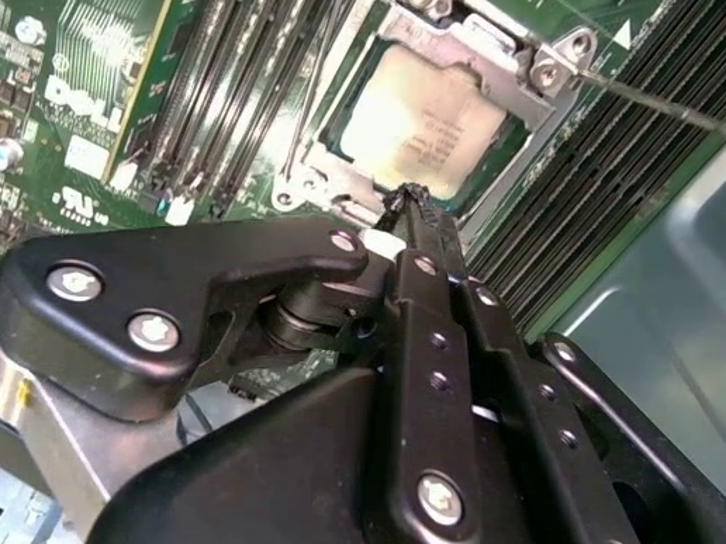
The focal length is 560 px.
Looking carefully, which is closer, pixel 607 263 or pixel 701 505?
pixel 701 505

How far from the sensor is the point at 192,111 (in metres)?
0.183

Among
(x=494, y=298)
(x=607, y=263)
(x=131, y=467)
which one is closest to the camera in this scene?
(x=131, y=467)

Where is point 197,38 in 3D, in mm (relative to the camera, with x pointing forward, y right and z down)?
(170, -50, -71)

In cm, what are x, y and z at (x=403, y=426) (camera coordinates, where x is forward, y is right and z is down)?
(7.3, 0.5, 2.0)

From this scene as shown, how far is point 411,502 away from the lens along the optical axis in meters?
0.062

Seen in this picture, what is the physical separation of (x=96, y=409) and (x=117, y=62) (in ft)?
0.473

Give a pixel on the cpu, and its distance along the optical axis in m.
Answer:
(418, 128), 0.179 m

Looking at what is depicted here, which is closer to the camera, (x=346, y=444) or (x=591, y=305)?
(x=346, y=444)

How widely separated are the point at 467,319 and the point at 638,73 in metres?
0.110

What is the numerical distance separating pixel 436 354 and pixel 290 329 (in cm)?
3.4

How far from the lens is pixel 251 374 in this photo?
0.253m

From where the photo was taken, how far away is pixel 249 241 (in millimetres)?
102

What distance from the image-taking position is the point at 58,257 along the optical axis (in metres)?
0.076

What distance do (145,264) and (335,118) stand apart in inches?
4.45

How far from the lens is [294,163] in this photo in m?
0.192

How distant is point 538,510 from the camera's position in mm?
78

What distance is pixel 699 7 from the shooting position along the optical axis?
0.524ft
